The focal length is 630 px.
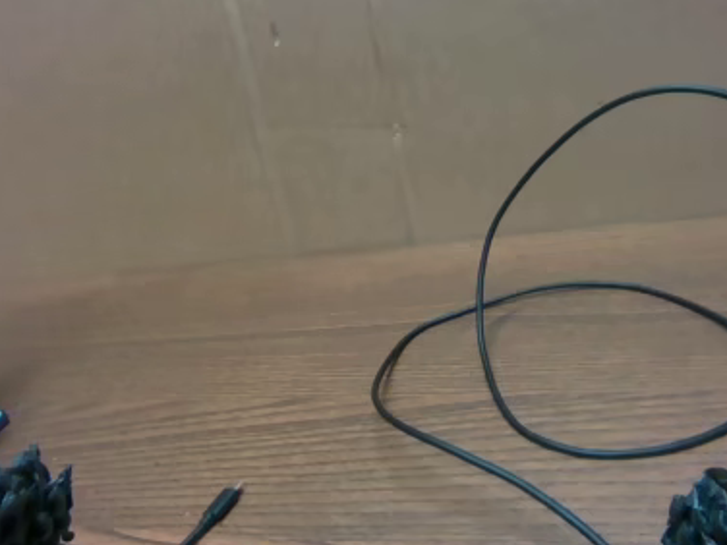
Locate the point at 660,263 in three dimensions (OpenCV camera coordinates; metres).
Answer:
(0.244, -0.007, 0.506)

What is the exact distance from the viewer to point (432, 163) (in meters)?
0.616

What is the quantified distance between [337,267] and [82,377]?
0.842ft

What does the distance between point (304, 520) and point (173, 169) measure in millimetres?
469

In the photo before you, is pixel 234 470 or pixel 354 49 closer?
pixel 234 470

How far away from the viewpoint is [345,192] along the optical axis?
65.5cm

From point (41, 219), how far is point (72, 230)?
0.044 m

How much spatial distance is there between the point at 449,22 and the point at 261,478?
41.3cm

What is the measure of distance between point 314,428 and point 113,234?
0.462 m

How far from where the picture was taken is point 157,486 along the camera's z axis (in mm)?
401

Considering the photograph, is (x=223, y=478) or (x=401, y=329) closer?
(x=223, y=478)

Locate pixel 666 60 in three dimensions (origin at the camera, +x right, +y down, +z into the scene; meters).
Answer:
(0.258, -0.180, 0.521)

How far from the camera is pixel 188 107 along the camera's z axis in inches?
26.09

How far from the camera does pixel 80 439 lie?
1.534 feet

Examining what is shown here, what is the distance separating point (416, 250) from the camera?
64.0 centimetres

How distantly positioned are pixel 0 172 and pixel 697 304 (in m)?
0.767

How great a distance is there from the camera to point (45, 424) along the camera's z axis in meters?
0.499

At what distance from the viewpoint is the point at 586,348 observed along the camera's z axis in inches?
16.84

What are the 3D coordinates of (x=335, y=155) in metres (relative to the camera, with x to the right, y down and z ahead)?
(-0.028, -0.119, 0.641)

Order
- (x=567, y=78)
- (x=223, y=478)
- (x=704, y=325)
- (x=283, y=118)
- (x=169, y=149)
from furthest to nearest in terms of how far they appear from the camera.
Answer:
1. (x=169, y=149)
2. (x=283, y=118)
3. (x=567, y=78)
4. (x=704, y=325)
5. (x=223, y=478)

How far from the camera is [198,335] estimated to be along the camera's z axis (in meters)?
0.578

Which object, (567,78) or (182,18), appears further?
(182,18)

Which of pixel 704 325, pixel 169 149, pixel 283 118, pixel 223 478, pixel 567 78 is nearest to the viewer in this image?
pixel 223 478
